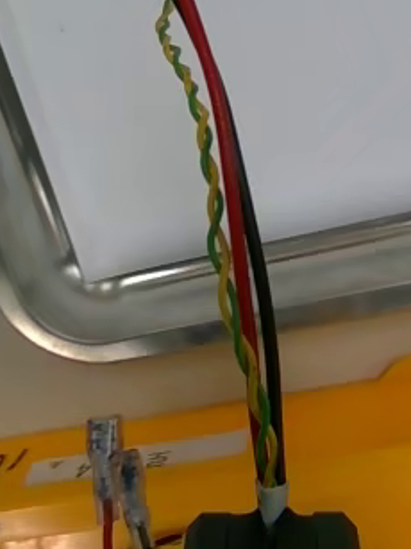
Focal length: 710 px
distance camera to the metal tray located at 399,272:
25 cm
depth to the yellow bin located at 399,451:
24 cm
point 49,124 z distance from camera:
27 cm
